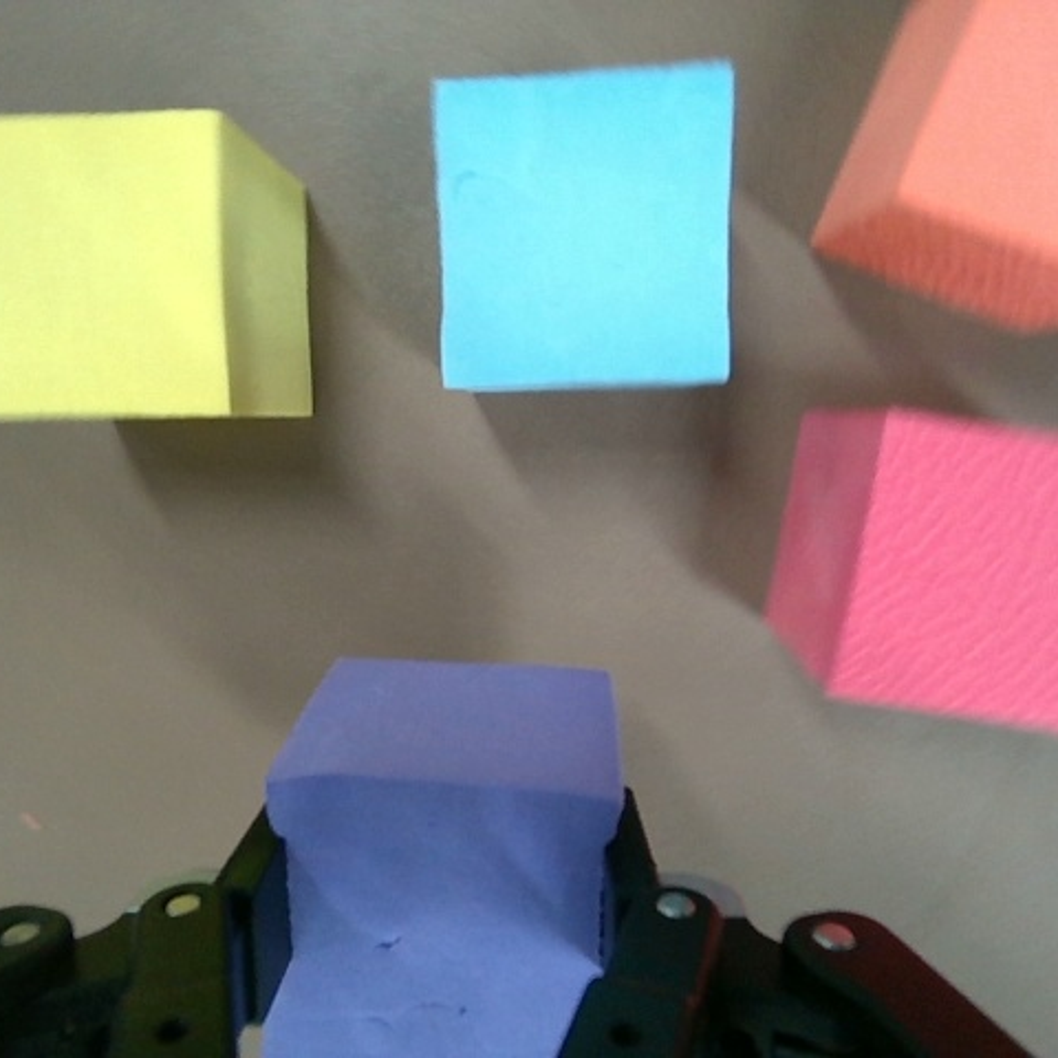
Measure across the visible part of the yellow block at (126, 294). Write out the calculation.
Physical span: about 6.1 cm
Opposite edges: (123, 116), (129, 416)
Apparent span = sqrt((129 - 123)^2 + (416 - 116)^2) = 300 px
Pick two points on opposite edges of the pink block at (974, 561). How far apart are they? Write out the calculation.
Physical span: about 6.0 cm
Opposite edges: (948, 716), (997, 427)
Apparent span = sqrt((997 - 948)^2 + (716 - 427)^2) = 293 px
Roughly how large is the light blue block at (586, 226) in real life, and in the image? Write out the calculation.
Physical span: about 6.1 cm
Opposite edges: (583, 74), (590, 387)
Apparent span = sqrt((590 - 583)^2 + (387 - 74)^2) = 313 px
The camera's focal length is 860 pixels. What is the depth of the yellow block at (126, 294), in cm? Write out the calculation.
Distance from the camera = focal length * physical span / apparent span = 860 * 6.1 / 300 = 17.5 cm
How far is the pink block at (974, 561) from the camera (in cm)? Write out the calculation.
Distance from the camera = focal length * physical span / apparent span = 860 * 6.0 / 293 = 17.6 cm
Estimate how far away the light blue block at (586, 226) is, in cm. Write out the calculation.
Distance from the camera = focal length * physical span / apparent span = 860 * 6.1 / 313 = 16.8 cm
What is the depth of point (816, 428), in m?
0.217
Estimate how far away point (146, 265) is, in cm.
17.7
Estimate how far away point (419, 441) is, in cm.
23.9
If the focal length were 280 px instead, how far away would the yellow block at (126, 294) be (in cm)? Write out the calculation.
Distance from the camera = focal length * physical span / apparent span = 280 * 6.1 / 300 = 5.7 cm
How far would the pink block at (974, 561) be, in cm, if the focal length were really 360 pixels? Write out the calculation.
Distance from the camera = focal length * physical span / apparent span = 360 * 6.0 / 293 = 7.4 cm
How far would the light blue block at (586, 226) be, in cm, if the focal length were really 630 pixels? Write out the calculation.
Distance from the camera = focal length * physical span / apparent span = 630 * 6.1 / 313 = 12.3 cm
